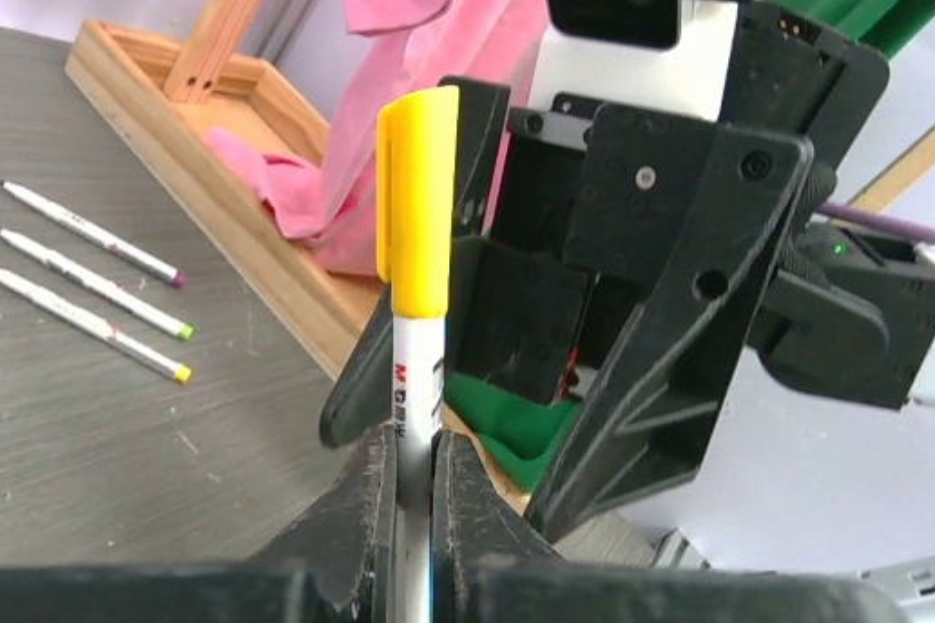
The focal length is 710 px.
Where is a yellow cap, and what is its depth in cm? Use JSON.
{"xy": [414, 125], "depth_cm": 12.2}
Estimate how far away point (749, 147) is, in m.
0.18
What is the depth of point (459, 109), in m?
0.22
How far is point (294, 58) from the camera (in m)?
0.86
